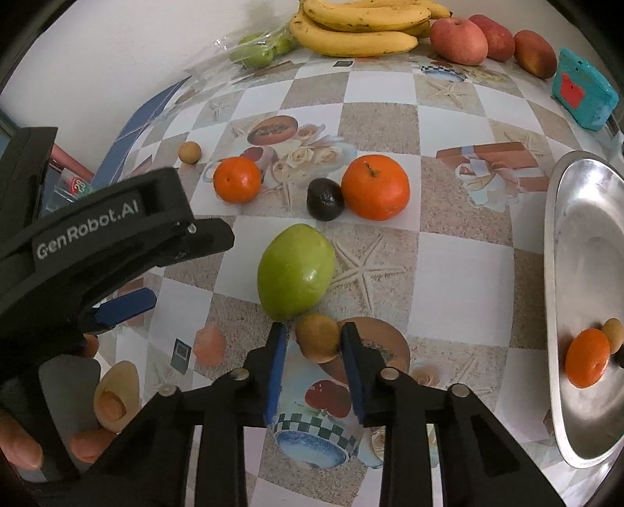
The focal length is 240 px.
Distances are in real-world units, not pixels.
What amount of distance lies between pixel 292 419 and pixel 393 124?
0.222 m

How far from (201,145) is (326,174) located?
167 millimetres

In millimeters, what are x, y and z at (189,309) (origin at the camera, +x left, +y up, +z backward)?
(95, -32, -167)

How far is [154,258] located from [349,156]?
5.75 inches

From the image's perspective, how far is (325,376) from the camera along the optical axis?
125 mm

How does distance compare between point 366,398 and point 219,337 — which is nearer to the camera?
point 366,398

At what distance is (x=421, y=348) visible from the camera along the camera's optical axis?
0.378 feet

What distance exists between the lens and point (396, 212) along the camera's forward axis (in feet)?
0.413

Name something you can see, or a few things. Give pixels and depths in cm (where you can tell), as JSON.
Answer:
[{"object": "small brown fruit", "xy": [316, 337], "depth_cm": 10.9}, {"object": "dark fruit", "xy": [324, 199], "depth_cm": 13.6}, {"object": "steel tray", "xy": [565, 273]}, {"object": "green mango", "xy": [296, 271], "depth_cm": 11.5}, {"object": "teal box", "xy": [585, 93]}]

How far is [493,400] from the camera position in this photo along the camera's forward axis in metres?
0.091

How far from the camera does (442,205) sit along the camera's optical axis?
0.433 feet

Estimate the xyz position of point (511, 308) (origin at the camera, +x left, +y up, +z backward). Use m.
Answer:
(-0.118, -0.024, -0.102)

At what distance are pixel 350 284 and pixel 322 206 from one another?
0.160ft

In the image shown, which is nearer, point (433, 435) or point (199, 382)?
point (433, 435)

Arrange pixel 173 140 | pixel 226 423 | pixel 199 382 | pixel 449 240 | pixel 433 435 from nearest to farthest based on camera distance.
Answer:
1. pixel 226 423
2. pixel 433 435
3. pixel 449 240
4. pixel 199 382
5. pixel 173 140

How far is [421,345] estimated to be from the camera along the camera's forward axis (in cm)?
11.6

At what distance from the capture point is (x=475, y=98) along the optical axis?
0.142m

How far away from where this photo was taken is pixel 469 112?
14.1 cm
